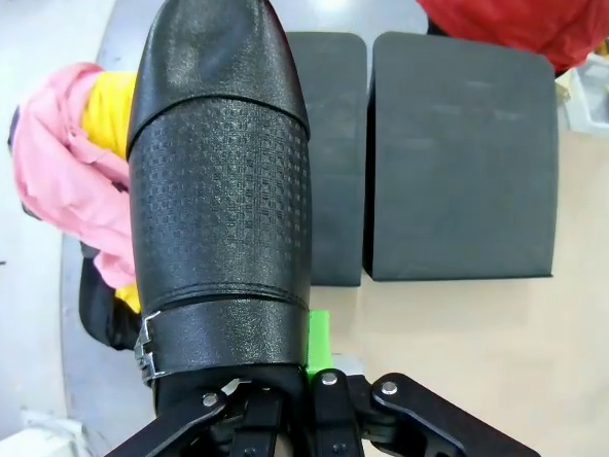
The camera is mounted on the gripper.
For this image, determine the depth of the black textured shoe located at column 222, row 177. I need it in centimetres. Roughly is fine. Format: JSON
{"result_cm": 12}

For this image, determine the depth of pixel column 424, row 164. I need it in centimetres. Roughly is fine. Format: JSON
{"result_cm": 35}

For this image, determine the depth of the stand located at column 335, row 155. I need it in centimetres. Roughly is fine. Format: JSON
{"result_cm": 35}

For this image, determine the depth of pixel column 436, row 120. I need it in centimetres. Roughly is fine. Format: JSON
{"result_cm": 34}

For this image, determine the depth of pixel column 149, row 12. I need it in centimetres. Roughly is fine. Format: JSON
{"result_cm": 152}

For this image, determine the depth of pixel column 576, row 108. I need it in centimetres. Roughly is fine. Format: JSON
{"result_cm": 128}

